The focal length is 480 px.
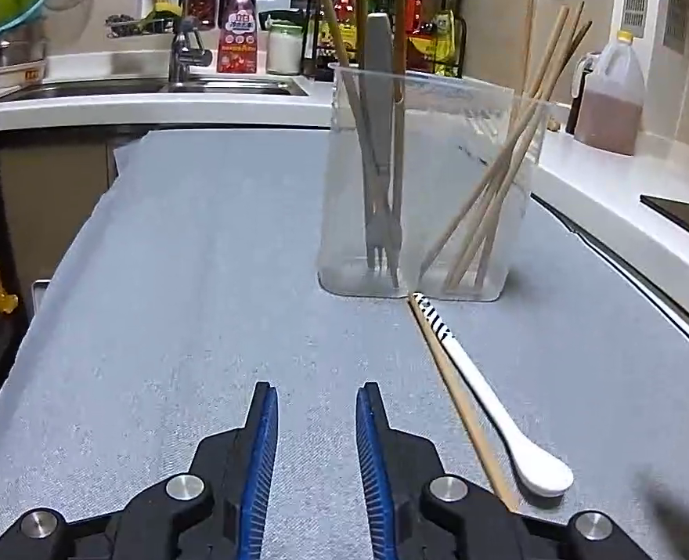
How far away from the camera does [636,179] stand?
0.627 metres

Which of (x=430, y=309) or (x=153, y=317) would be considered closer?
(x=153, y=317)

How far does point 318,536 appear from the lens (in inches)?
6.69

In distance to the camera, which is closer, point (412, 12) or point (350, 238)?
point (350, 238)

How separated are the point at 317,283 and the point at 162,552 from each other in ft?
0.954

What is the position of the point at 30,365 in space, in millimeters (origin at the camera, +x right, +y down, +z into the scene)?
(-177, 49, 228)

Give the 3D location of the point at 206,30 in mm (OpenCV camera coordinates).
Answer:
(-366, -674, 1137)

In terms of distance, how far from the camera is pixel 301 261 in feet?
1.223

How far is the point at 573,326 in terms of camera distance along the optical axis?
0.334 metres

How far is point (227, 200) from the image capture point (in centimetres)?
46.6

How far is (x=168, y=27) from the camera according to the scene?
0.986 m

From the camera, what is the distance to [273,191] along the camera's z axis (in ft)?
1.649

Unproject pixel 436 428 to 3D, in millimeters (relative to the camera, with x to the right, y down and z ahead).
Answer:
(47, 74, 232)

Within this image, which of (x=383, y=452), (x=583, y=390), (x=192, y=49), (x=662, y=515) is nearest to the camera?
(x=383, y=452)

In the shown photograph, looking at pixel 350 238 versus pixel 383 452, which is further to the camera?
pixel 350 238

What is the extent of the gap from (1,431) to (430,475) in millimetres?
210

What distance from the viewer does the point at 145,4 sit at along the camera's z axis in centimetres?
98.5

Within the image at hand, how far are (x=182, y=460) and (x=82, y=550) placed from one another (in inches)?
5.52

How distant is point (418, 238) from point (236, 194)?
231 millimetres

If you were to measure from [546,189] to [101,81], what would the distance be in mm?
1084

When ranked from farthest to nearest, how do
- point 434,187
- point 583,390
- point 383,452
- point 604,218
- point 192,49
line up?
point 192,49 > point 604,218 > point 434,187 > point 583,390 > point 383,452

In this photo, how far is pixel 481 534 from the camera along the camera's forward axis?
0.219 ft

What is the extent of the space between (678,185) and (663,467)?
0.662 m
